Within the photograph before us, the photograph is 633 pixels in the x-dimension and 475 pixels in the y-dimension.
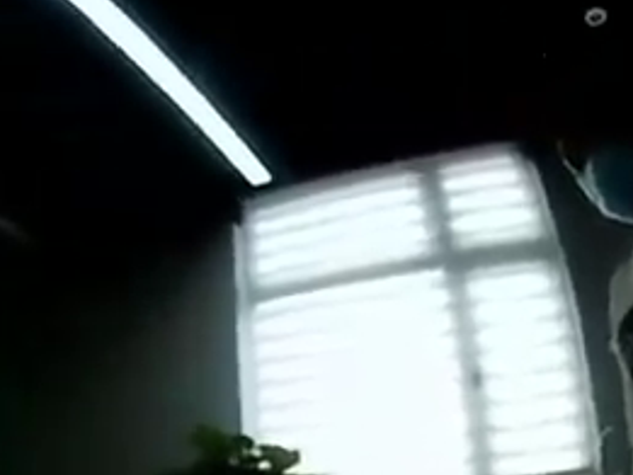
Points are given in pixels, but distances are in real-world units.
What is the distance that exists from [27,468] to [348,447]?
2062 mm

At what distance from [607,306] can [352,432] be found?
1.445 m

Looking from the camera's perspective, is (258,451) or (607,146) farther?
(258,451)

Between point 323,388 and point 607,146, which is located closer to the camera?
point 607,146

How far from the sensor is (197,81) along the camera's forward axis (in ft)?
6.860

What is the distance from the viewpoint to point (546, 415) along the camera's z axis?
218.4cm

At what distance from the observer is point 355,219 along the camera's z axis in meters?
2.887

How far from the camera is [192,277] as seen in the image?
290.9 centimetres

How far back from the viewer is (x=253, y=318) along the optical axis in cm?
281.3

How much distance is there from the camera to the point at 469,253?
2629 mm

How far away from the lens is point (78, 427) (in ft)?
8.800

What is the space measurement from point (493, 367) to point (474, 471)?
1.671 feet

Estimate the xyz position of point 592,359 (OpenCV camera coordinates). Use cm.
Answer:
(133.9, 48.8, 218.1)

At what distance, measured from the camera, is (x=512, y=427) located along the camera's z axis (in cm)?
220.7

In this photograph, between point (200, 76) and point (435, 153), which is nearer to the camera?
point (200, 76)

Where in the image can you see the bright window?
(430, 328)

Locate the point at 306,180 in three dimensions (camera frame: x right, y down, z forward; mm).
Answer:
(-52, -338, 3039)

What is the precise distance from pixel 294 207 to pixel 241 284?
1.845 feet
